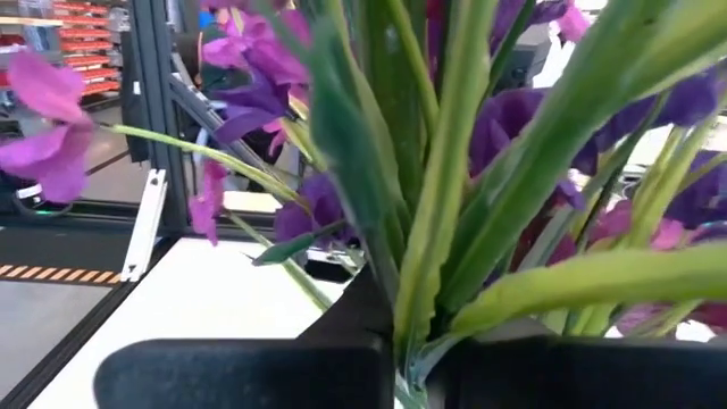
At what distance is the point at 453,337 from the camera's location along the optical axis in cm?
6.6

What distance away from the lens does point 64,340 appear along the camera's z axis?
29.7 centimetres

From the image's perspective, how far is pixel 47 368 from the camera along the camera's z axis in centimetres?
27.6

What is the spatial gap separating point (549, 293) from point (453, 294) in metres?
0.02

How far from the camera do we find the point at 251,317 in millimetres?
338

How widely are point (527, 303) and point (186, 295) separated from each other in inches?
14.03

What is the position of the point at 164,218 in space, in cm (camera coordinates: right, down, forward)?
(-24.3, 2.1, 44.9)

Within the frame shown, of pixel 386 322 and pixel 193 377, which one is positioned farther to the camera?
pixel 386 322

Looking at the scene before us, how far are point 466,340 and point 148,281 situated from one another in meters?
0.38

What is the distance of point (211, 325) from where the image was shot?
324mm

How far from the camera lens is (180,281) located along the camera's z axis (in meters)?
0.37

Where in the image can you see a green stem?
(437, 216)

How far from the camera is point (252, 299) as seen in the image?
35.7 centimetres

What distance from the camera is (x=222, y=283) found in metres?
0.37

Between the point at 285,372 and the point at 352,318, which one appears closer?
the point at 285,372

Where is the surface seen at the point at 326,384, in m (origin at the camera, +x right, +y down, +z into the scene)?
(-0.003, 0.018, 0.035)

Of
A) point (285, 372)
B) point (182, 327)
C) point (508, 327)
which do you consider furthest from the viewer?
point (182, 327)

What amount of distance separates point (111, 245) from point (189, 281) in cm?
11.8
